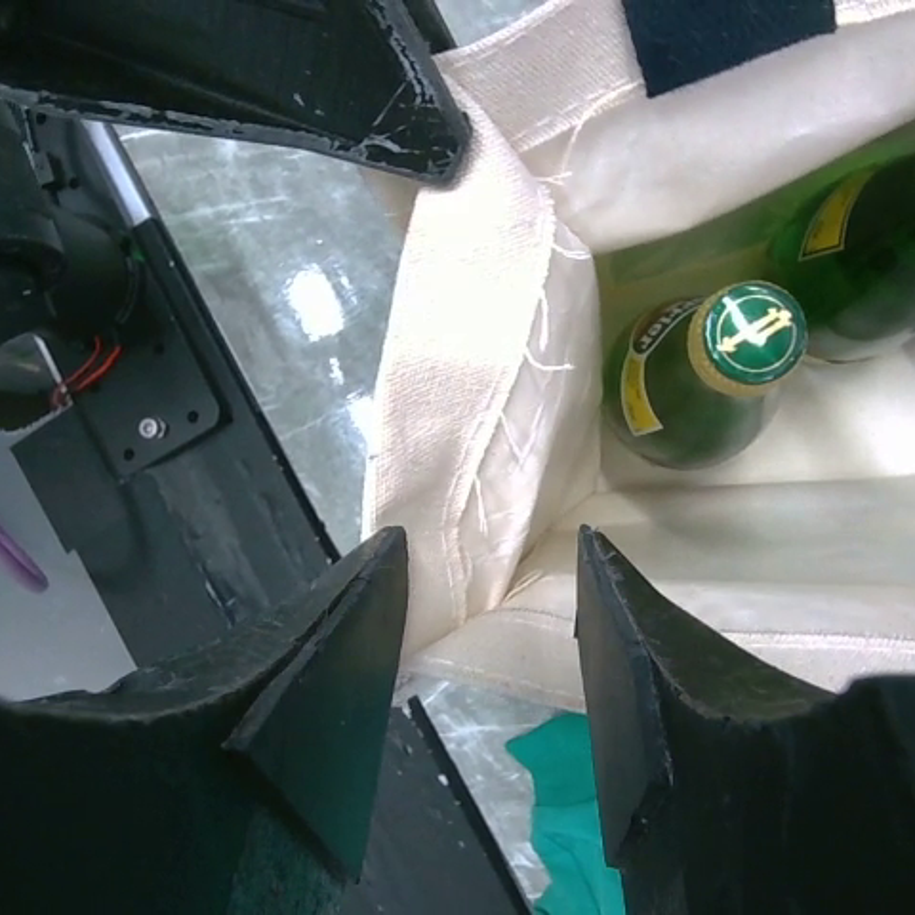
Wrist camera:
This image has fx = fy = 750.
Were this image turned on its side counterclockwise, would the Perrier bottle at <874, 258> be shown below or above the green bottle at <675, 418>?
Above
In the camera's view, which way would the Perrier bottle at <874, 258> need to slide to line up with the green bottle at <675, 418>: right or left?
Left
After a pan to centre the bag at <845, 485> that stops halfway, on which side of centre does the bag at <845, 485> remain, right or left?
Right
